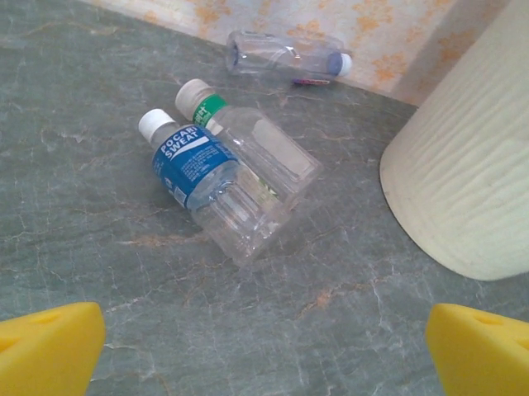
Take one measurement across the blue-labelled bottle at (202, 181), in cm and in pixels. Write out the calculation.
True span ≈ 6.0 cm
Endpoints: (180, 203), (233, 154)
Span in the image = √((233 - 180)² + (203 - 154)²) = 72 px
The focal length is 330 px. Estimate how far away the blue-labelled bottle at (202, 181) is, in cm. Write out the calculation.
Depth = focal length · true span / span in the image = 330 · 6.0 / 72 = 27.5 cm
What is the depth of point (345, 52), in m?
0.476
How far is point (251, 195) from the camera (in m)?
0.269
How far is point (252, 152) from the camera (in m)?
0.306
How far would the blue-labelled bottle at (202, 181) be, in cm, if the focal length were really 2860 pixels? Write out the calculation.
Depth = focal length · true span / span in the image = 2860 · 6.0 / 72 = 238.3 cm
